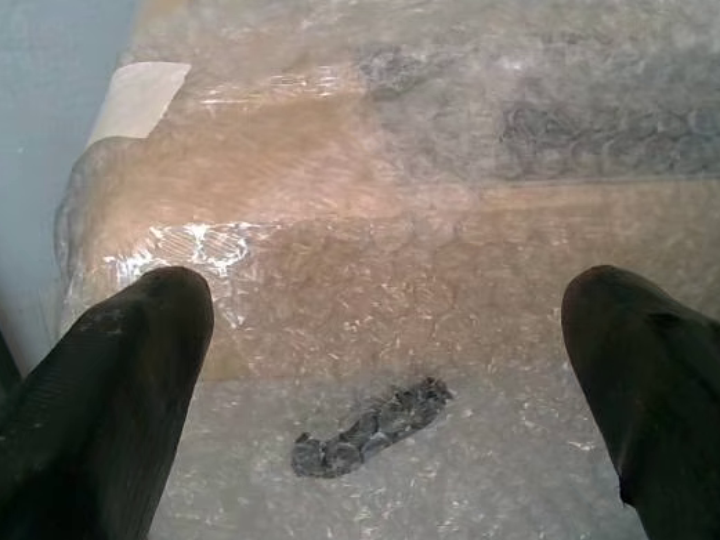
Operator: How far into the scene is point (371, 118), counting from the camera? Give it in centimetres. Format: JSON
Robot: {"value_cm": 16.2}
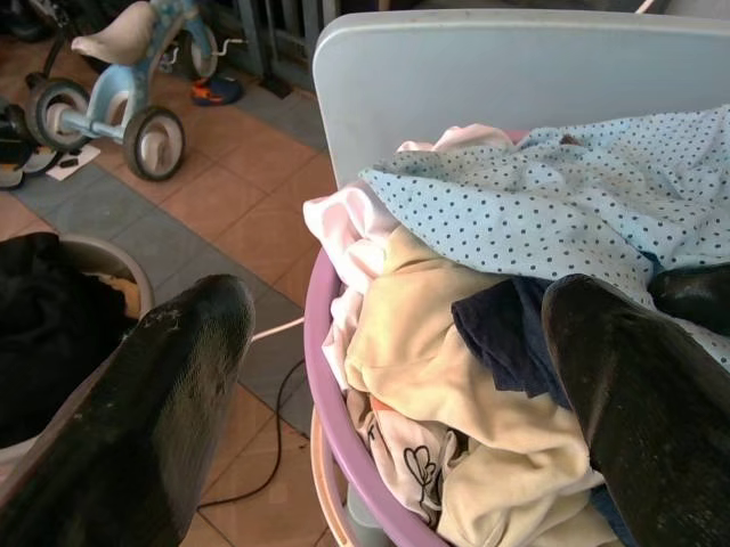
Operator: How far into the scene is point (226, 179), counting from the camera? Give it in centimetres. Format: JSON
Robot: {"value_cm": 111.0}
